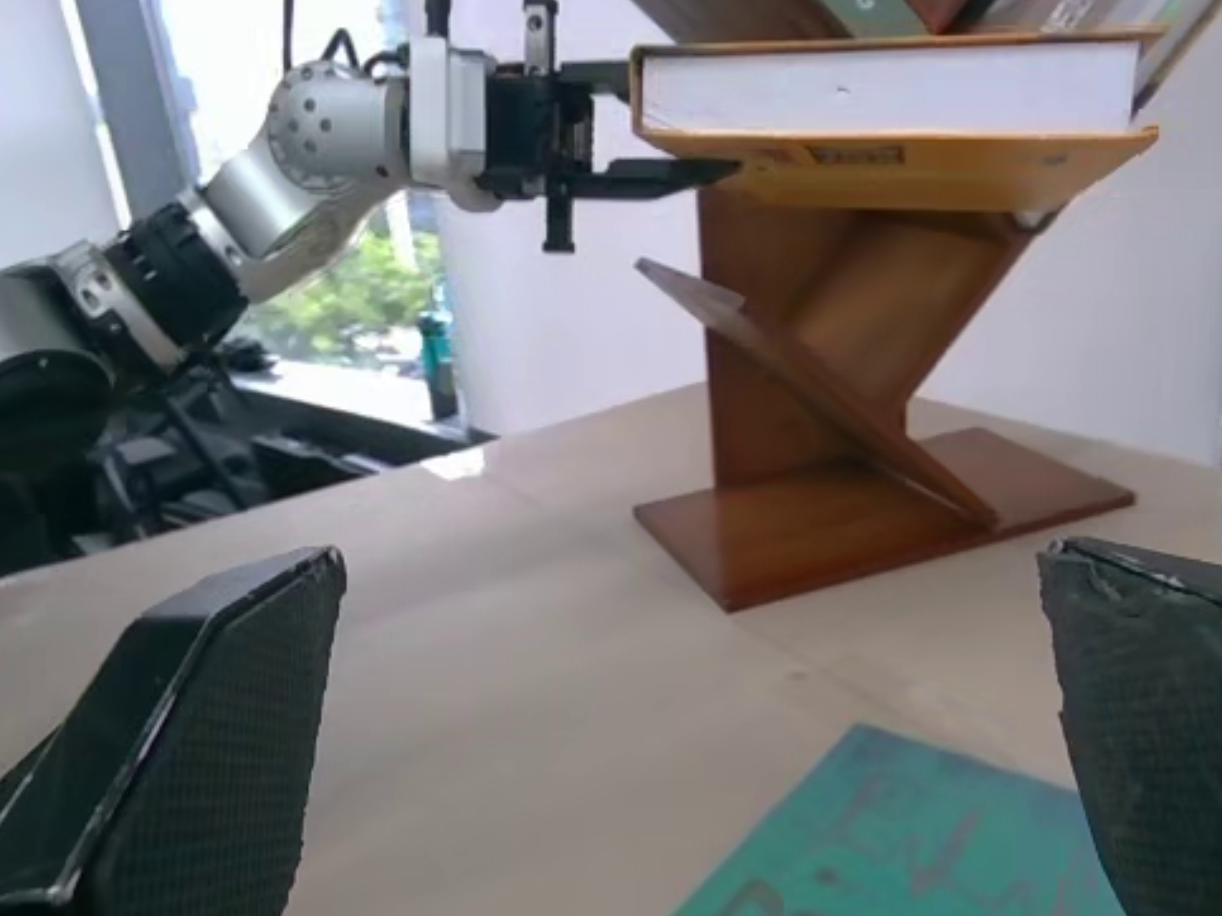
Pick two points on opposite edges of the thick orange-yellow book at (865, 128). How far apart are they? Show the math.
True span ≈ 17.1 cm
Endpoints: (642, 136), (1135, 119)
Span in pixels = √((1135 - 642)² + (136 - 119)²) = 493 px
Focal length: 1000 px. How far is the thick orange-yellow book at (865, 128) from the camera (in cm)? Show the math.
Depth = focal length · true span / span in pixels = 1000 · 17.1 / 493 = 34.7 cm
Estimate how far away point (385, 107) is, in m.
0.422
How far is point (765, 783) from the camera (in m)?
0.421
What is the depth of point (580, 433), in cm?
88.0
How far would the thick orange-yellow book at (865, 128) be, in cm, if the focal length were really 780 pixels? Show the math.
Depth = focal length · true span / span in pixels = 780 · 17.1 / 493 = 27.1 cm
